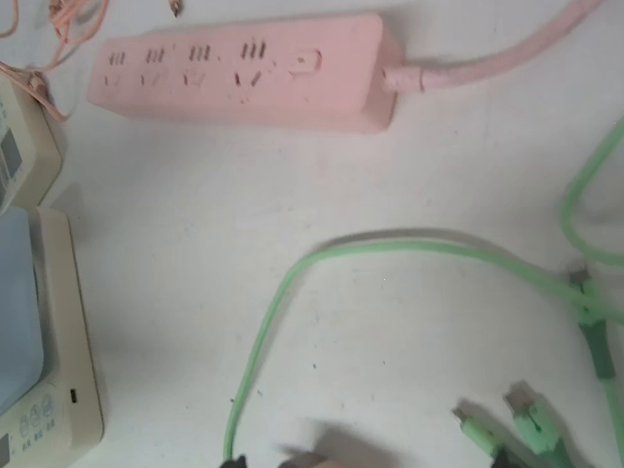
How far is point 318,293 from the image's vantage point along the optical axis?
21.3cm

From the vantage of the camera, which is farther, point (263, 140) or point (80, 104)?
point (80, 104)

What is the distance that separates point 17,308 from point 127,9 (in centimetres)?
22.5

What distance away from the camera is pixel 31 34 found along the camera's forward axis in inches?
18.29

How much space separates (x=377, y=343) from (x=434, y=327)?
0.091 feet

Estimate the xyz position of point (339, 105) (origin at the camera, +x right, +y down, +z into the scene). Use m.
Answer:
(0.014, -0.052, 0.190)

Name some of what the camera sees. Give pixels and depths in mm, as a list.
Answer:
- electronic scale (10,363): 303 mm

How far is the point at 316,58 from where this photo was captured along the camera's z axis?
0.201 meters

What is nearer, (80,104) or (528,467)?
(528,467)

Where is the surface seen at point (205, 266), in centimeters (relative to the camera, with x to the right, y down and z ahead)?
(-6.0, 1.8, 26.3)

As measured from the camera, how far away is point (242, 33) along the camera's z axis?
0.783 feet

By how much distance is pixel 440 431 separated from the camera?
0.168 m

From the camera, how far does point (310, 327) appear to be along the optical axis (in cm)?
21.2

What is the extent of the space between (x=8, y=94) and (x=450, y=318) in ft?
1.414

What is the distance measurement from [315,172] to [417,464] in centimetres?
13.7

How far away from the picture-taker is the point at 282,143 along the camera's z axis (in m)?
0.245

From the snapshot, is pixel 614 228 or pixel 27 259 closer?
pixel 614 228

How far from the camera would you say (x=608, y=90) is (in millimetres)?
152
